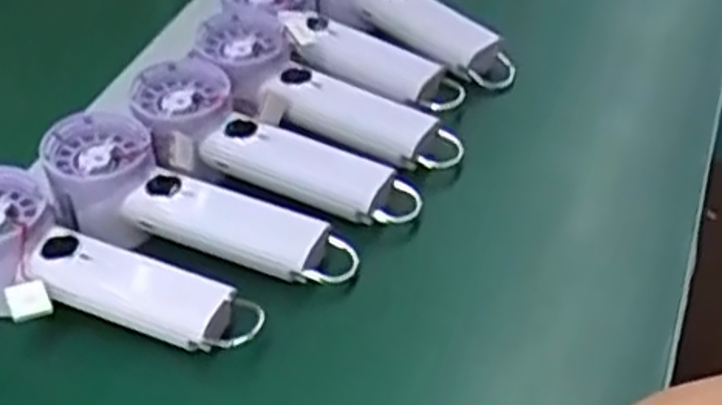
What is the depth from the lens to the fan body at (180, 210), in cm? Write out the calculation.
Edge pixels: (51, 125), (343, 284)
Actual size parallel to the image plane: about 19.5 cm
Size in pixels = sqrt((343 - 51)^2 + (284 - 125)^2) = 332 px
Focal length: about 920 px
Distance = focal length * actual size / size in pixels = 920 * 19.5 / 332 = 54.0 cm
